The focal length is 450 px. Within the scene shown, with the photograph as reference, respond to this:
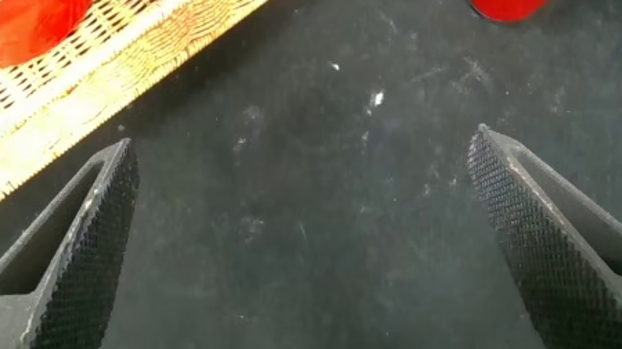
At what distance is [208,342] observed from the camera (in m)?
0.26

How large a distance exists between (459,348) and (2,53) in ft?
1.07

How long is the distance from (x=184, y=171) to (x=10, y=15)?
128mm

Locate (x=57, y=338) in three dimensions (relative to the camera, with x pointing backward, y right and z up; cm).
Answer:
(-6.9, -4.1, -2.7)

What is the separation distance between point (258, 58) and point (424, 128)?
0.12 meters

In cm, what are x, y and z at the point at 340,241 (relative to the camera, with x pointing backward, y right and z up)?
(-28.4, 1.7, -4.2)

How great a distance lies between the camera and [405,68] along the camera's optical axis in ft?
1.02

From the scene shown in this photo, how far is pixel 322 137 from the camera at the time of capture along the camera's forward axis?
0.29m

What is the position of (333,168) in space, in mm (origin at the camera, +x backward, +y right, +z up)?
(-292, 13, 4)

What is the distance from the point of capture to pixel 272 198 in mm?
283

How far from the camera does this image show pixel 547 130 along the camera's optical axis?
0.32 m

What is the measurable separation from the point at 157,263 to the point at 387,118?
17.5cm

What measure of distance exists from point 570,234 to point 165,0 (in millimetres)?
213

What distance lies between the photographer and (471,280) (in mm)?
291

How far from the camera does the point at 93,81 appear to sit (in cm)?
22.9

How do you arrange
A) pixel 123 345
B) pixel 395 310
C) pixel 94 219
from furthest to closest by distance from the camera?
pixel 395 310 → pixel 123 345 → pixel 94 219

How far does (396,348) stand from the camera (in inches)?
10.91

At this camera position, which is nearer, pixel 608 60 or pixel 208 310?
pixel 208 310

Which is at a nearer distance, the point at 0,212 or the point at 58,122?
the point at 58,122

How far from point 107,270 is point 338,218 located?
0.20 metres

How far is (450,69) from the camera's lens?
31.6 centimetres

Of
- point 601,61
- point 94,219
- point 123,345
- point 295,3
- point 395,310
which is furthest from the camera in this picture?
point 601,61

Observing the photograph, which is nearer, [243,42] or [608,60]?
[243,42]
